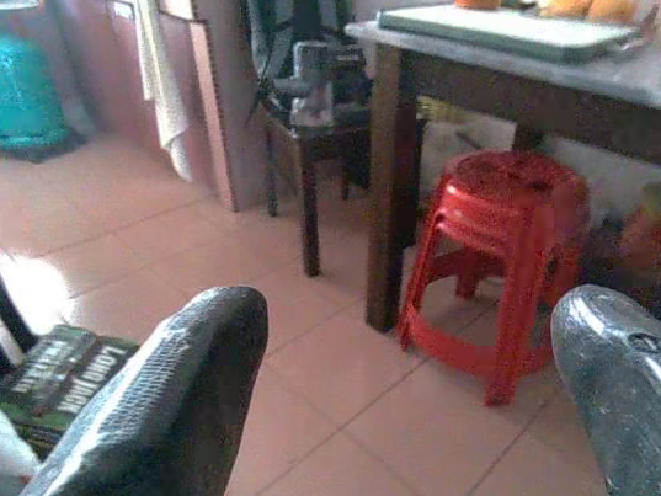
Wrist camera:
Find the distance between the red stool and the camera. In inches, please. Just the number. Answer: 35.3
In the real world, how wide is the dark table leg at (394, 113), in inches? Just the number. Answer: 3.4
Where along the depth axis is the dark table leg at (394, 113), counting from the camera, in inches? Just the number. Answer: 36.9
